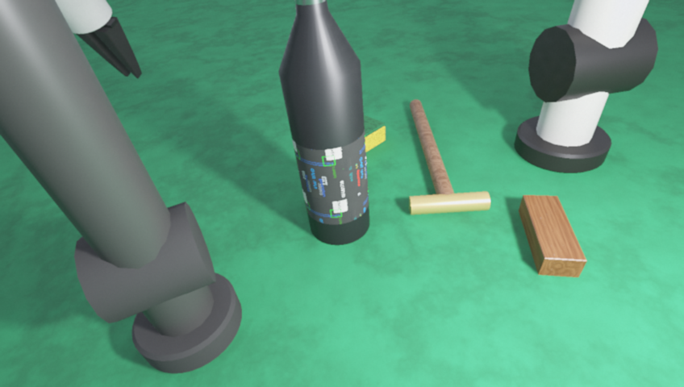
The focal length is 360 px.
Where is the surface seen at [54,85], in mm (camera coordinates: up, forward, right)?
(63, 213, -168)

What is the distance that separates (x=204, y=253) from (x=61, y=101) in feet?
0.596

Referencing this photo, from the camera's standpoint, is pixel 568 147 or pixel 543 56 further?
pixel 568 147

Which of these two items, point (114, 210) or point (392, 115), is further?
point (392, 115)

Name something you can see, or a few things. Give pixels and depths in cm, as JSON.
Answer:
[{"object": "hammer", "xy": [440, 177], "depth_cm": 55.6}, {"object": "bottle", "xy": [327, 123], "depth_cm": 38.3}, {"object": "block", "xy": [551, 237], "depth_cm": 43.8}]

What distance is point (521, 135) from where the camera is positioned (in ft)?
2.001

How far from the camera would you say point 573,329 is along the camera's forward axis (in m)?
0.380

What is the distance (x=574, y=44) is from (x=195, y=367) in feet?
1.947

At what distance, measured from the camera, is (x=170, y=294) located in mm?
330

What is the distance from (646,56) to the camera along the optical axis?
48.1 cm

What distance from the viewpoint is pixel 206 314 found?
1.270 ft

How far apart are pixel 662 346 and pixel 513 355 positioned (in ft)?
0.474

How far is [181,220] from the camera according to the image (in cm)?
32.6

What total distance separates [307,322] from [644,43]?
558 mm

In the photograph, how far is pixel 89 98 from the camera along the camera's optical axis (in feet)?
0.766

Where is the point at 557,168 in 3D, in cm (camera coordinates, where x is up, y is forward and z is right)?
(3.9, 57.2, 33.8)

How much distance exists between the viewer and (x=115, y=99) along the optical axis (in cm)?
98.8
